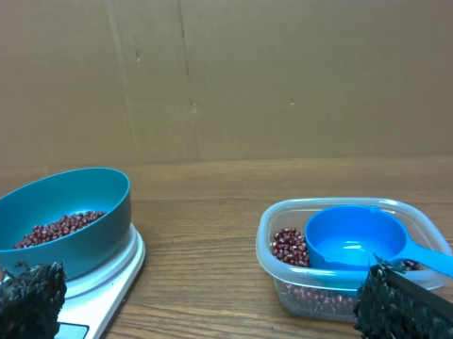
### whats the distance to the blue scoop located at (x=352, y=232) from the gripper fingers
I'd put it at 267 mm.

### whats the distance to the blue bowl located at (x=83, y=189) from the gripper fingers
I'd put it at 373 mm.

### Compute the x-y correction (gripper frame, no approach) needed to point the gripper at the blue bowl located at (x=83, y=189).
It's 185 mm left and 130 mm down.

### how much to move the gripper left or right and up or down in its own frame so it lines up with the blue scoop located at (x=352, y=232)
It's 141 mm right and 122 mm down.

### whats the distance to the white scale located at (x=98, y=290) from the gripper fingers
I'd put it at 272 mm.

